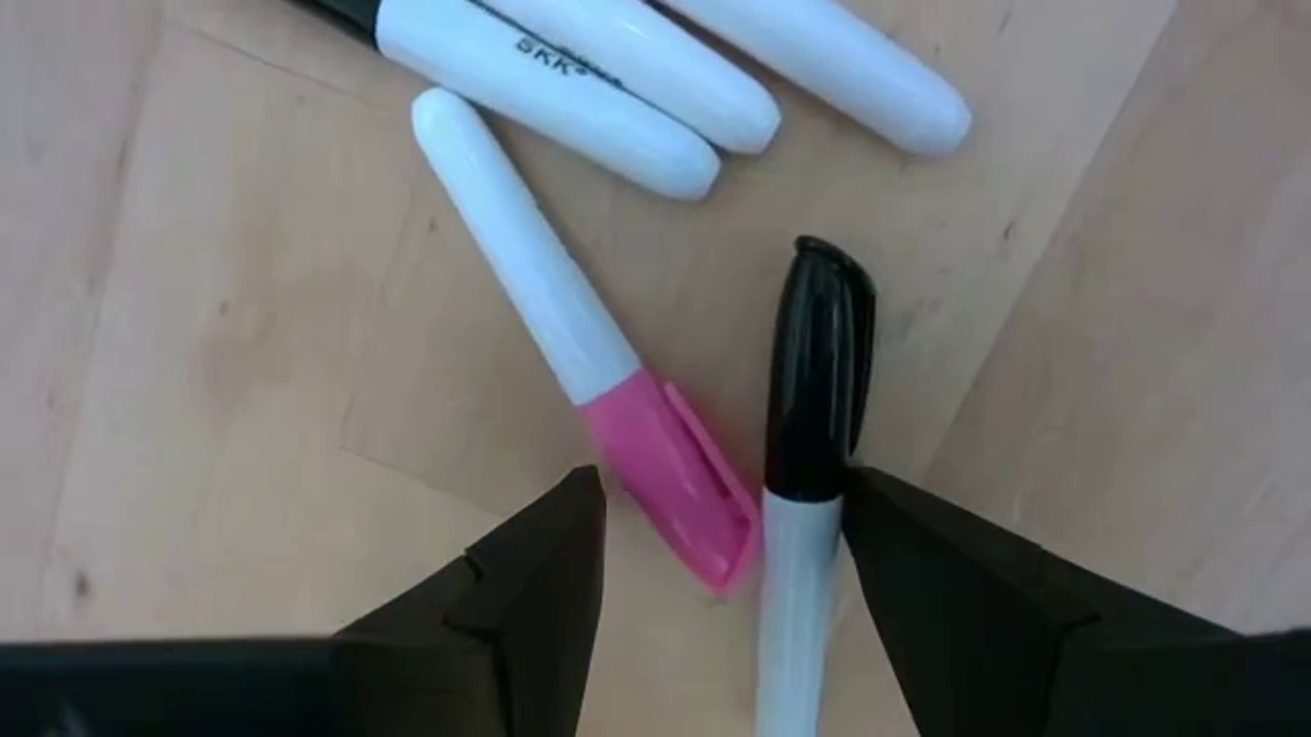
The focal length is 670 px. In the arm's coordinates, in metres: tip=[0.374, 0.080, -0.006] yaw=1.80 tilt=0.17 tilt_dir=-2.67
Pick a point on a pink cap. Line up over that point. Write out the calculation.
Pink cap: at (672, 475)
Spot straight below the gripper: (722, 491)
Error right in the picture ≈ -0.008 m
Error up in the picture ≈ 0.006 m
Picture right, in the arm's axes = (cos(yaw), sin(yaw)) = (cos(1.80), sin(1.80)) = (-0.227, 0.974)
Picture up, in the arm's axes = (-sin(yaw), cos(yaw)) = (-0.974, -0.227)
Move = error right × picture right + error up × picture up = -0.008 × (-0.227, 0.974) + 0.006 × (-0.974, -0.227) = (-0.004, -0.009) m
New position = tip + move = (0.374, 0.080) + (-0.004, -0.009) = (0.370, 0.071) m
Distance to move = √((-0.004)² + (-0.009)²) = 0.010 m
Lined up before moving (within 0.02 m)? 0.010 < 0.02, so yes
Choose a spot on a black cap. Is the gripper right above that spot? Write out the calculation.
Black cap: at (814, 389)
Spot straight below the gripper: (722, 491)
Error right in the picture ≈ 0.012 m
Error up in the picture ≈ 0.020 m
Picture right, in the arm's axes = (cos(yaw), sin(yaw)) = (cos(1.80), sin(1.80)) = (-0.227, 0.974)
Picture up, in the arm's axes = (-sin(yaw), cos(yaw)) = (-0.974, -0.227)
Move = error right × picture right + error up × picture up = 0.012 × (-0.227, 0.974) + 0.020 × (-0.974, -0.227) = (-0.022, 0.007) m
New position = tip + move = (0.374, 0.080) + (-0.022, 0.007) = (0.352, 0.087) m
Distance to move = √((-0.022)² + 0.007²) = 0.023 m
Lined up (within 0.02 m)? 0.023 ≥ 0.02, so no
